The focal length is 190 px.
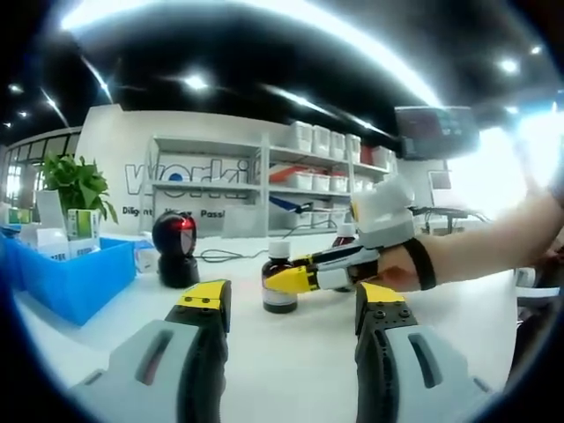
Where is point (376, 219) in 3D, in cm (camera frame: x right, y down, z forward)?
(9.6, 1.3, 18.5)

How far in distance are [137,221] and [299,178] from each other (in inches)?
60.38

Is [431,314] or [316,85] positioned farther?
[316,85]

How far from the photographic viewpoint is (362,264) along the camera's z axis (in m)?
0.177

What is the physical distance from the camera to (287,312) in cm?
21.7

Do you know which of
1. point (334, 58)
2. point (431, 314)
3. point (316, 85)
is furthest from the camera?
point (316, 85)

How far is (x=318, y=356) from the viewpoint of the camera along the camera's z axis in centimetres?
12.4

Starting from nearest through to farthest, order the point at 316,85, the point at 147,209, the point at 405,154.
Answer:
1. the point at 405,154
2. the point at 147,209
3. the point at 316,85

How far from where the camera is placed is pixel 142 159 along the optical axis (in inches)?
51.58

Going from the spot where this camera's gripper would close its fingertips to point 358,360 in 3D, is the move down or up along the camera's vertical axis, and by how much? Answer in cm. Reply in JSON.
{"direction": "down", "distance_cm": 2.3}

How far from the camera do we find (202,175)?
5.049 ft

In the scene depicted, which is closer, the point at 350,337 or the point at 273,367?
the point at 273,367

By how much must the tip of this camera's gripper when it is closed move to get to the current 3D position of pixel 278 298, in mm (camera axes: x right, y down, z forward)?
(-8, 61, 88)

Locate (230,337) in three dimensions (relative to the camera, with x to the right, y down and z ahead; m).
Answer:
(-0.059, 0.135, 0.154)

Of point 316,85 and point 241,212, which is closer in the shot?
point 241,212

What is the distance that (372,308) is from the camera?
0.074m

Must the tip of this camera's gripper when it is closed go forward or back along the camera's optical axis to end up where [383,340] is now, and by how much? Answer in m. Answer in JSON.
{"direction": "back", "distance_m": 0.073}

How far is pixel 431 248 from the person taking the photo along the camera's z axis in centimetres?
15.3

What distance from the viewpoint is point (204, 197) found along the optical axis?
1.502m

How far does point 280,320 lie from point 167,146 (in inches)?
63.77

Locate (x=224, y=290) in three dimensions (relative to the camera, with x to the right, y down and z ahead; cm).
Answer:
(-3.6, 4.8, 9.6)

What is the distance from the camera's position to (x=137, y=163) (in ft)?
4.230

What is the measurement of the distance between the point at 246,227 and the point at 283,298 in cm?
113.4

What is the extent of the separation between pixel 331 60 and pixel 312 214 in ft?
5.622

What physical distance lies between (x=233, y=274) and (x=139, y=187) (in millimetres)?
1547

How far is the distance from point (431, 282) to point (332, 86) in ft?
8.183

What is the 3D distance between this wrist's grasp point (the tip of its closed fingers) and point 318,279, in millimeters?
72
